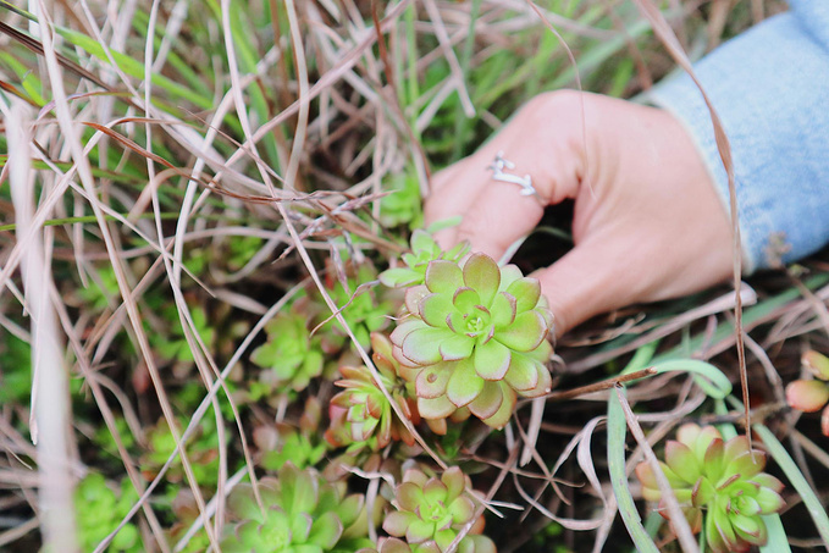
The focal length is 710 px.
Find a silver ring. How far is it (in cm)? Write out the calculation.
Position in the image: (509, 177)
Edges: (492, 161), (537, 195)
Apparent size = √((537 - 492)² + (195 - 161)²) = 56 px
Actual size ≈ 2.2 cm
Depth = focal length · actual size / apparent size = 710 · 2.2 / 56 = 27.9 cm
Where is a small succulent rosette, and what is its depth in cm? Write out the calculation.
Position in the image: (474, 339)
Edges: (473, 413), (476, 254)
Apparent size = √((476 - 473)² + (413 - 254)²) = 159 px
Actual size ≈ 4.8 cm
Depth = focal length · actual size / apparent size = 710 · 4.8 / 159 = 21.4 cm
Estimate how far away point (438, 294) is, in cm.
21.4
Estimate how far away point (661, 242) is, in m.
0.26
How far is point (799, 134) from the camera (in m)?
0.26
